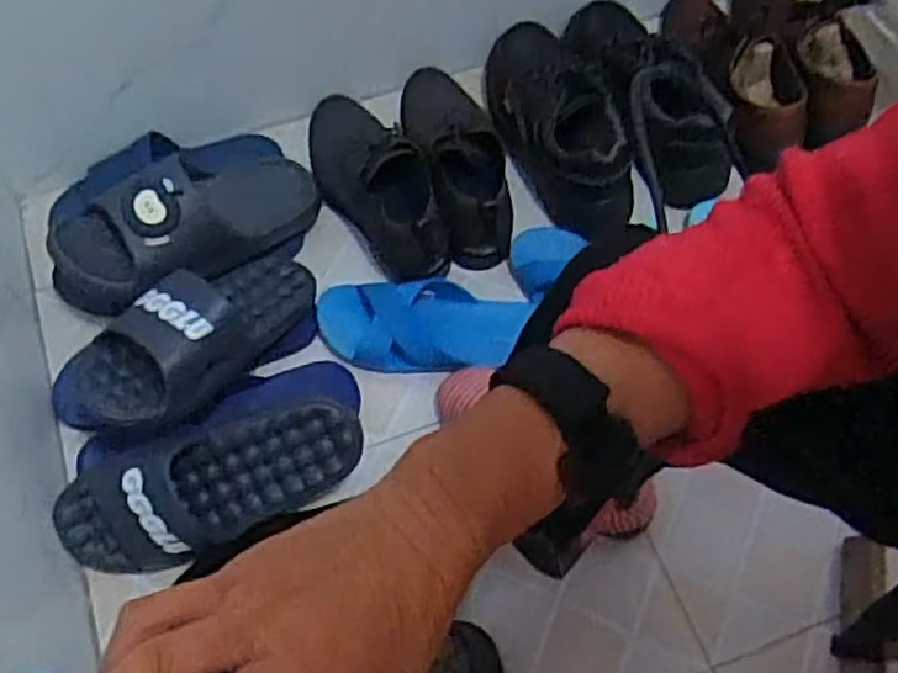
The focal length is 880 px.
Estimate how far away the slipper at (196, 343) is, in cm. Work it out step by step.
Edges: (96, 424), (301, 264)
Physical size across the line of sight ≈ 24.2 cm
Apparent size = √((301 - 96)² + (424 - 264)²) = 260 px
Depth = focal length · physical size / apparent size = 880 · 24.2 / 260 = 81.9 cm
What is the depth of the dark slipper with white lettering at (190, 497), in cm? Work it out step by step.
Edges: (57, 536), (364, 443)
Physical size across the line of sight ≈ 28.1 cm
Apparent size = √((364 - 57)² + (536 - 443)²) = 321 px
Depth = focal length · physical size / apparent size = 880 · 28.1 / 321 = 77.0 cm
